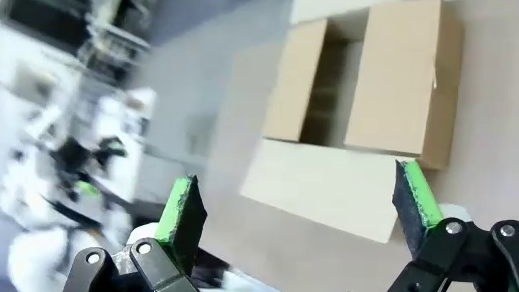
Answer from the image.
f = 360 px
**Give me the range from the camera to the box seen at (369, 76). Use inches. Roughly is fine. Digits only.**
22

**width of the box seen at (369, 76), in inches? Roughly is fine. Digits only.**
9

**What's the distance from my viewpoint to the cardboard seen at (336, 188), in inches? Roughly is fine. Digits only.**
22

